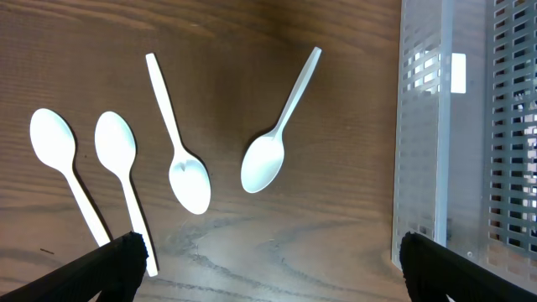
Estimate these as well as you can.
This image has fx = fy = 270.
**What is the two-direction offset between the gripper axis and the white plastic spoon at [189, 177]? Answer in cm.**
left 8.2, then down 7.3

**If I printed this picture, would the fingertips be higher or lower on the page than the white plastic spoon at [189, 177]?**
lower

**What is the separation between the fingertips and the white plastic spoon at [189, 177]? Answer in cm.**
19.8

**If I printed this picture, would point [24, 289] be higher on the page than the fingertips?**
no

